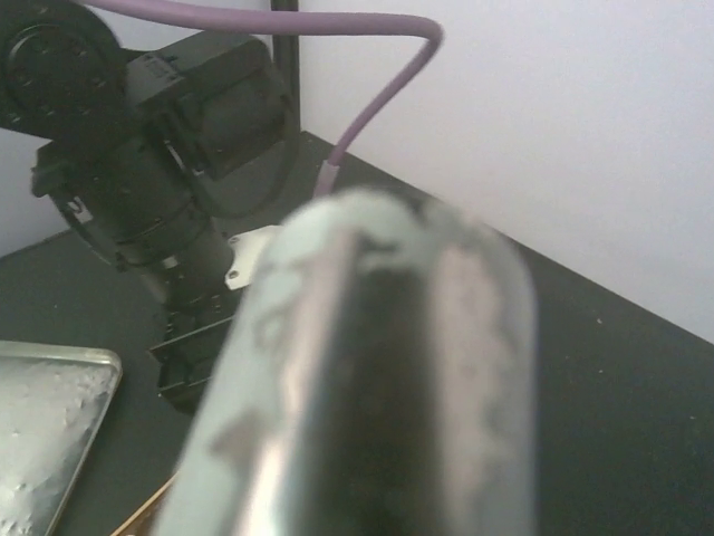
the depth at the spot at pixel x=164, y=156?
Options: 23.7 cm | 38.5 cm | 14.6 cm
23.7 cm
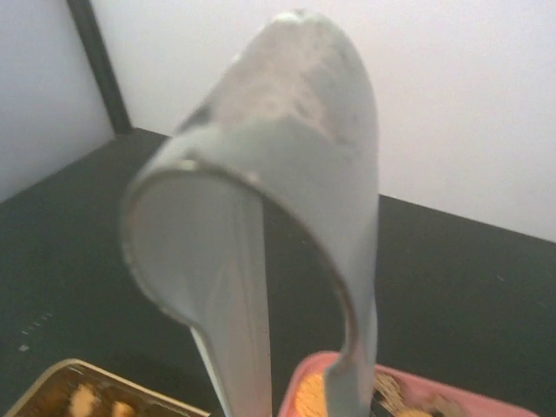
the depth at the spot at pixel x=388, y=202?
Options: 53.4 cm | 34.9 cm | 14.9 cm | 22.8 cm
53.4 cm
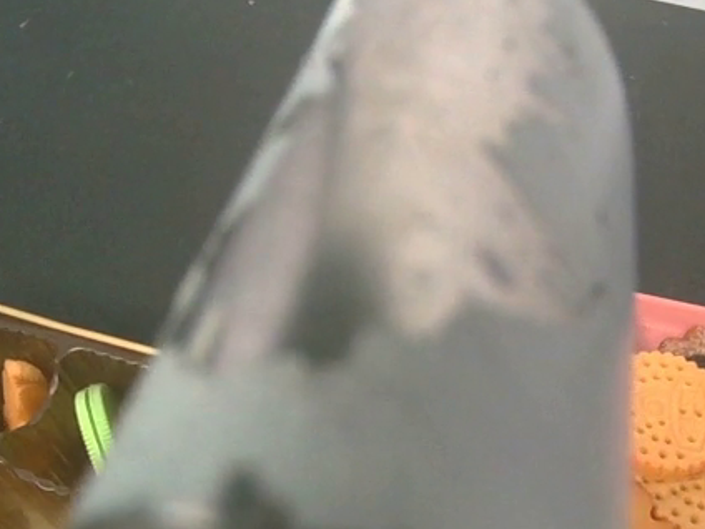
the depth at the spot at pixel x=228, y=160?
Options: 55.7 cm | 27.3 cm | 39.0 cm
39.0 cm
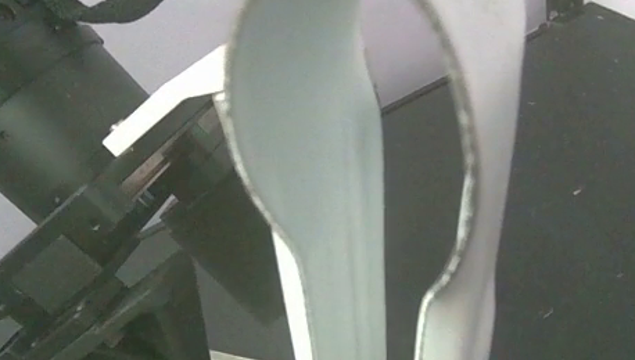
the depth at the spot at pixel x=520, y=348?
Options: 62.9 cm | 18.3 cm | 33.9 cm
33.9 cm
